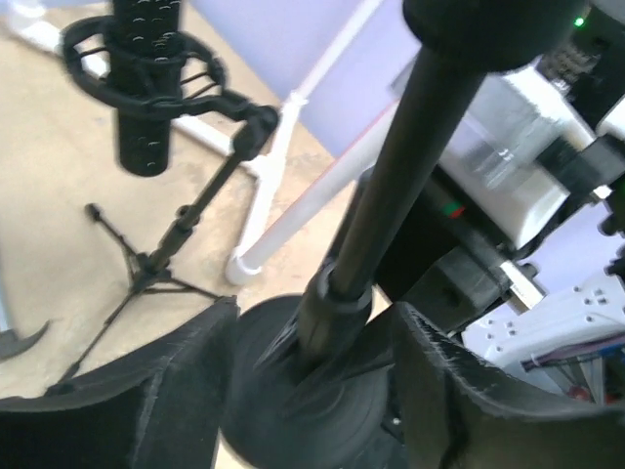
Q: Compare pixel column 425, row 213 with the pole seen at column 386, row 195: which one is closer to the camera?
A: The pole seen at column 386, row 195.
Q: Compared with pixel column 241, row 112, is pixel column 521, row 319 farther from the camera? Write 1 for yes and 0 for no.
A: 1
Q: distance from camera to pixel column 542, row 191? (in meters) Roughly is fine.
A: 0.13m.
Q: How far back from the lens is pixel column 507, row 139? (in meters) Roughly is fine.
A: 0.10m.
